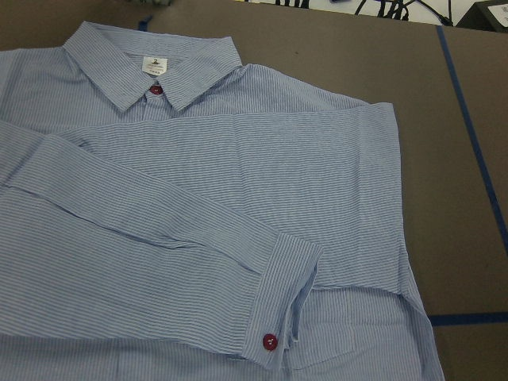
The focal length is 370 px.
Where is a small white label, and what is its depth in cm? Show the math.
Location: (154, 65)
Edges: (143, 64), (166, 67)
Apparent size = sqrt((166 - 143)^2 + (67 - 64)^2) = 23 px
True size ≈ 2.5 cm
Distance = focal length * true size / apparent size = 370 * 2.5 / 23 = 40.2 cm
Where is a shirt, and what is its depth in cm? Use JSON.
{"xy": [309, 178], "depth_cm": 38.8}
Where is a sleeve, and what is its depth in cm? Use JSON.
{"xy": [113, 253], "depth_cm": 31.6}
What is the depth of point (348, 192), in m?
0.389
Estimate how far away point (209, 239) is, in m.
0.340
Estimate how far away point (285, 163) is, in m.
0.390
